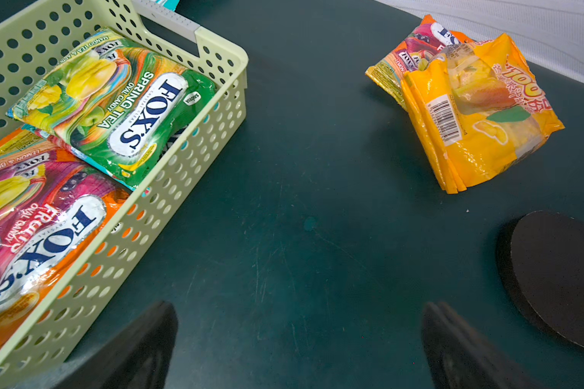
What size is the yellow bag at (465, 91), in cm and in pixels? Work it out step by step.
Actual size ≈ 13.9 cm
Edges: (442, 51), (508, 166)
Apparent size = sqrt((508 - 442)^2 + (166 - 51)^2) = 133 px
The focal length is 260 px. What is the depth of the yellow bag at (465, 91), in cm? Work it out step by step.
Distance = focal length * actual size / apparent size = 260 * 13.9 / 133 = 27.2 cm
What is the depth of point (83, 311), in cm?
19.6
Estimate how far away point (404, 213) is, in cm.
29.4
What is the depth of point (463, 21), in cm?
41.6
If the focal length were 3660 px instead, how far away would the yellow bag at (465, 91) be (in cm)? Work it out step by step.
Distance = focal length * actual size / apparent size = 3660 * 13.9 / 133 = 382.5 cm
